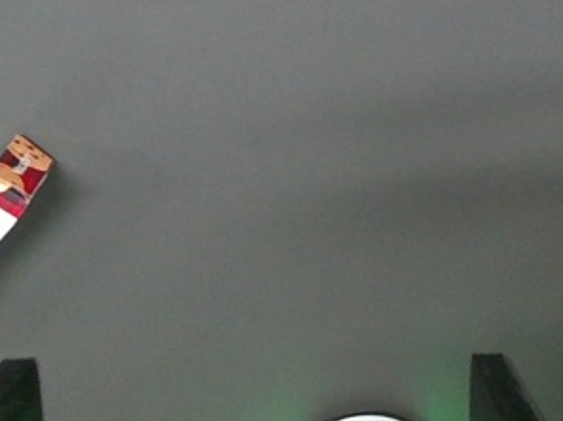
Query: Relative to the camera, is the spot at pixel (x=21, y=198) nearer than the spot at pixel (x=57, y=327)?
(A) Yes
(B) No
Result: (A)
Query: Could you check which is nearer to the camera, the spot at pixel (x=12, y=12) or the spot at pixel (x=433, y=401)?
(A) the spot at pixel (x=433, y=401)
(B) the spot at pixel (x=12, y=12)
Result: (B)
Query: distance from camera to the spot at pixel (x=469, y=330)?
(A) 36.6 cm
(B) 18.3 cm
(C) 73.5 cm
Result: (C)
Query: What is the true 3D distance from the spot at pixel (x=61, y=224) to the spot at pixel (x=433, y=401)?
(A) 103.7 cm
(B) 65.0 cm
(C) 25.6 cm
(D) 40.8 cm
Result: (D)
